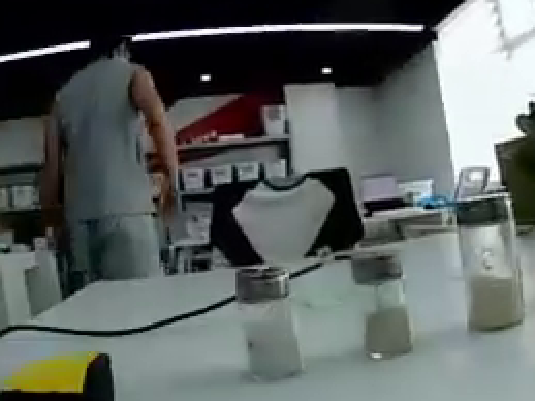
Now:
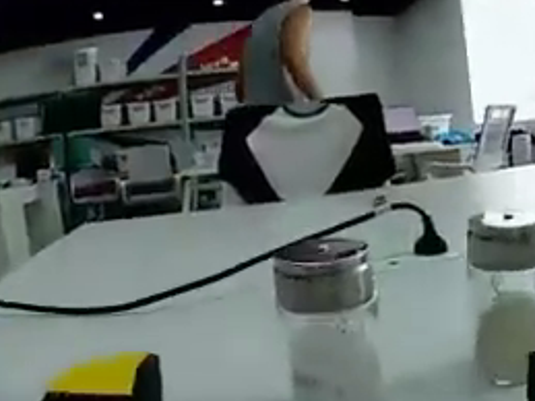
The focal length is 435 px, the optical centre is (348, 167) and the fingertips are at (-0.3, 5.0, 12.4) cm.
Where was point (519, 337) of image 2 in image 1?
[394, 331]
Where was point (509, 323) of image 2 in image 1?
[387, 323]
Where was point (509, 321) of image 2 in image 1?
[387, 322]
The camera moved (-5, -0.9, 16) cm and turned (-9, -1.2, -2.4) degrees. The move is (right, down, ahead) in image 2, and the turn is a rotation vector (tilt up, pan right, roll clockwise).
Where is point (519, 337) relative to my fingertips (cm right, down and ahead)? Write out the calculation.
In image 1: (394, 331)
Lens distortion: too large to triangulate
Depth ~ 19.7 cm
Right of the camera ~ 8.7 cm
Down from the camera ~ 8.7 cm
From the fingertips = (right, down, depth) - fingertips = (8.7, 8.7, 19.7) - (-0.3, 5.0, 12.4) = (9.0, 3.7, 7.3) cm
Would closing now pinch that exact spot? no
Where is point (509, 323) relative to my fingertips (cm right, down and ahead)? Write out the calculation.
In image 1: (387, 323)
Lens distortion: too large to triangulate
Depth ~ 19.8 cm
Right of the camera ~ 8.1 cm
Down from the camera ~ 7.9 cm
From the fingertips = (right, down, depth) - fingertips = (8.1, 7.9, 19.8) - (-0.3, 5.0, 12.4) = (8.4, 2.9, 7.4) cm
Would closing now pinch that exact spot? no
